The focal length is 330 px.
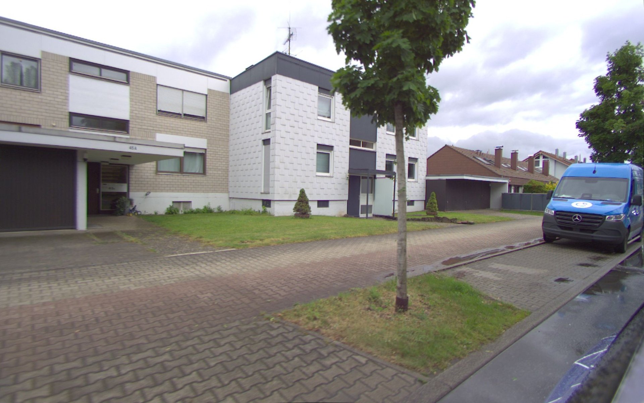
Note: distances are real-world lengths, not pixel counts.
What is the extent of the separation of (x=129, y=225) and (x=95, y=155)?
2767 mm

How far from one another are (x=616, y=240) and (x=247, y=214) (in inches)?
510

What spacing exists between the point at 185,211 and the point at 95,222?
5.08 metres

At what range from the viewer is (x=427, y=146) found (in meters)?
23.2

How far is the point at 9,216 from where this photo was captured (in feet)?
28.3

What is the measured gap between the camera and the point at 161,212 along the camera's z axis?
53.4 ft

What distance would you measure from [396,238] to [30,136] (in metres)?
9.94

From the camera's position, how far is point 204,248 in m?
7.43

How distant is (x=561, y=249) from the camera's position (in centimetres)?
927

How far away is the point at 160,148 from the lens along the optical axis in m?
10.3

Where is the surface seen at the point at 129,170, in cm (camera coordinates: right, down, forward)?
(-864, -120, 1531)

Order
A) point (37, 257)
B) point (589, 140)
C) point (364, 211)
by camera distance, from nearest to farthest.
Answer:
point (37, 257)
point (589, 140)
point (364, 211)

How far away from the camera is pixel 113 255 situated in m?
6.47

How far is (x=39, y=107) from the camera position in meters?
13.2

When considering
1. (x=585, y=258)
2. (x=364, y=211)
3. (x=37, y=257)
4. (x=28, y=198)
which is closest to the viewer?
(x=37, y=257)

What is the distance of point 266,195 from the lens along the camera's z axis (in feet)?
51.3

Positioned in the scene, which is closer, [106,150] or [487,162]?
[106,150]

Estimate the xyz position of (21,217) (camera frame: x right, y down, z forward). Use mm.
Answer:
(-7802, 495, 8766)

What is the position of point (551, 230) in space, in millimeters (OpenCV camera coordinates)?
(7029, 962, 9990)

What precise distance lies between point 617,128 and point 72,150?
62.1 ft

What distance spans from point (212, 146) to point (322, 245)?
1183 cm

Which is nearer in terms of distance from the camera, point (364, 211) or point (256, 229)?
point (256, 229)

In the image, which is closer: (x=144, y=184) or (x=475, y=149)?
(x=144, y=184)
